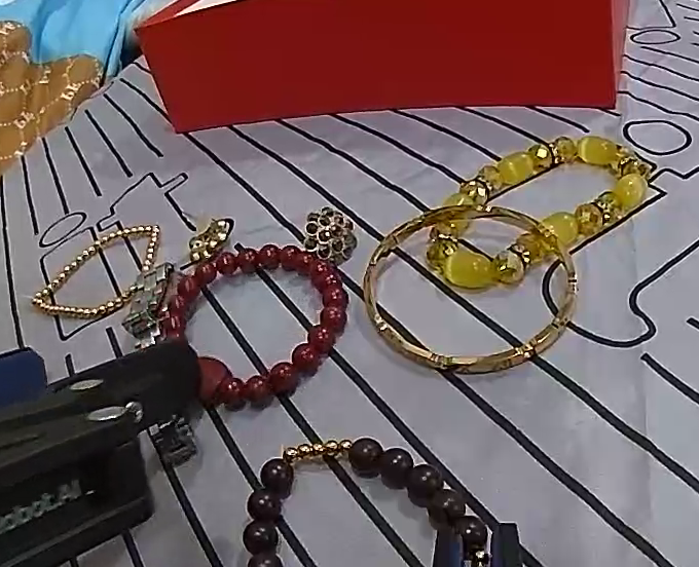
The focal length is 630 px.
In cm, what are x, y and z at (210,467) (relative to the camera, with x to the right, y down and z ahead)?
(-3.7, 4.6, 15.7)

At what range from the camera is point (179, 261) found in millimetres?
234

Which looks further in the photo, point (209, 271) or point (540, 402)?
point (209, 271)

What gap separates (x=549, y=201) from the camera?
0.199 m

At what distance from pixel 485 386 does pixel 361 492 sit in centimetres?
4.0

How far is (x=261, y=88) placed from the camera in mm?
297

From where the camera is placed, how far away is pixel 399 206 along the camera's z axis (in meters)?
0.218

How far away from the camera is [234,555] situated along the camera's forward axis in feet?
0.445

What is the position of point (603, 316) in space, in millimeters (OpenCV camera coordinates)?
(66, 8, 157)

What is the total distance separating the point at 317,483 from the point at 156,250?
13.8cm

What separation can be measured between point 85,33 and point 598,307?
524mm

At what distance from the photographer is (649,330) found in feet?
0.487

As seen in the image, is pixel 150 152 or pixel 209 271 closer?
pixel 209 271

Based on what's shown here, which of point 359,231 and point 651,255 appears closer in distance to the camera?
point 651,255

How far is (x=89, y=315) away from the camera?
0.742 feet

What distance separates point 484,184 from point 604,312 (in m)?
0.069

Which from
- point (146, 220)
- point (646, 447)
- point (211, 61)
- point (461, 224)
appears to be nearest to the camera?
point (646, 447)

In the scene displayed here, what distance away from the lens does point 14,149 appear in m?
0.494

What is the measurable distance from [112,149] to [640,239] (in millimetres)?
291

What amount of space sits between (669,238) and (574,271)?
0.108ft

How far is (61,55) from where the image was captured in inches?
20.13

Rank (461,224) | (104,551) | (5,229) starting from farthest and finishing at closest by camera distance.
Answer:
1. (5,229)
2. (461,224)
3. (104,551)

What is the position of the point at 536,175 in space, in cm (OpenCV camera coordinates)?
(6.3, -3.9, 21.1)
